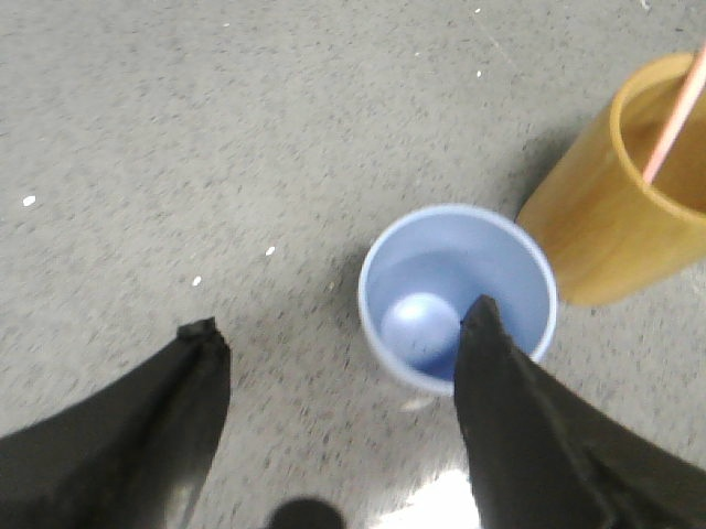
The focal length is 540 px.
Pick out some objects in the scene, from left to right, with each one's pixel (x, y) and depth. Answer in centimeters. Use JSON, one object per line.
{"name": "light blue cup", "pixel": [420, 277], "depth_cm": 29.2}
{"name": "brown cup", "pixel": [606, 234], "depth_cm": 23.9}

